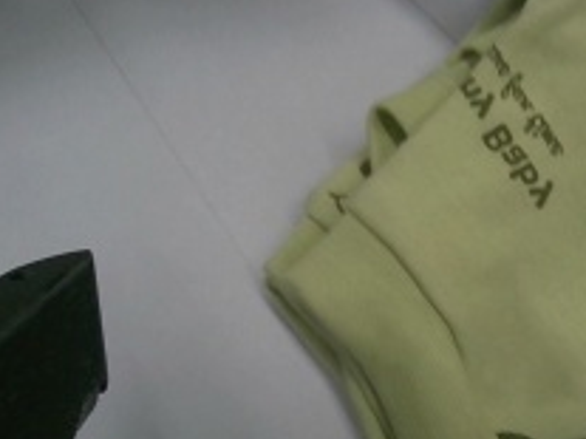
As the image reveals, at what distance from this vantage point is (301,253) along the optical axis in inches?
6.22

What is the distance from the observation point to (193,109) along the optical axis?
20.4 cm

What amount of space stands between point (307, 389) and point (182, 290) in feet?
0.153

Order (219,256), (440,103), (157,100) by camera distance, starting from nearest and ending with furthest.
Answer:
(440,103), (219,256), (157,100)

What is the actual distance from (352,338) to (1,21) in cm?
18.9

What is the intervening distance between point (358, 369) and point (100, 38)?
0.155 m

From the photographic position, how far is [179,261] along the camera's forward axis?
183mm

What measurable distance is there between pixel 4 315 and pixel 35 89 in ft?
0.550

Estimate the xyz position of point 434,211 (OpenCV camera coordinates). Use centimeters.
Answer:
(3.2, -0.2, 13.7)

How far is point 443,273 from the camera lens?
0.131 metres

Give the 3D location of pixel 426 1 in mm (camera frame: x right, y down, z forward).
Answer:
(44, -72, 201)

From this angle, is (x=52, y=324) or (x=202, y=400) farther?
(x=202, y=400)

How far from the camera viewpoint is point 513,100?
14.3cm

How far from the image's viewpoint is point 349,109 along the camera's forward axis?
0.191 metres

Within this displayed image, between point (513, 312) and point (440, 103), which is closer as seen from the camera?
point (513, 312)

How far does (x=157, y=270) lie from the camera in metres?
0.183

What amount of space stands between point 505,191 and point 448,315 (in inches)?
1.29

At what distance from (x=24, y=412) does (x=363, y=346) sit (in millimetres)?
74

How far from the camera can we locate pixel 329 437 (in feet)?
0.504

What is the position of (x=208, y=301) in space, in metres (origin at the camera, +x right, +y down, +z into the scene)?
(-0.023, 0.023, 0.176)

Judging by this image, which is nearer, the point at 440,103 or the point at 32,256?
the point at 440,103

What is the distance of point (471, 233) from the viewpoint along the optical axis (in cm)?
13.5

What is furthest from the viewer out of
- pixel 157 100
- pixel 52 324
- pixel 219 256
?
pixel 157 100
